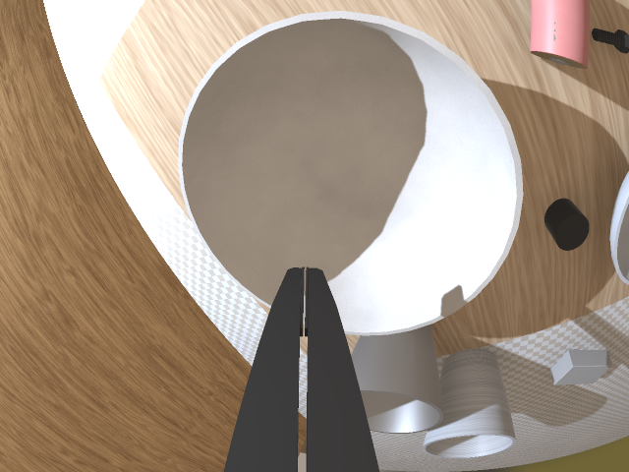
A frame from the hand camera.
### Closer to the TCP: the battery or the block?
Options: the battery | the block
the battery

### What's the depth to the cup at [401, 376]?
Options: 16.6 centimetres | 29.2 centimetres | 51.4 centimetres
16.6 centimetres

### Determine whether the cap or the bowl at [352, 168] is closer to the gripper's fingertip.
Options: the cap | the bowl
the bowl

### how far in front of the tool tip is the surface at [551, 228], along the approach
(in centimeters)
2.5 centimetres

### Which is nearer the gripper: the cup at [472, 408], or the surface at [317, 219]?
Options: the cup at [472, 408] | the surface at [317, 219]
the surface at [317, 219]

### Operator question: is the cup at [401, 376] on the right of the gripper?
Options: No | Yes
Yes

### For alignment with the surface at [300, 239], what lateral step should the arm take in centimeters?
left 0.6 centimetres

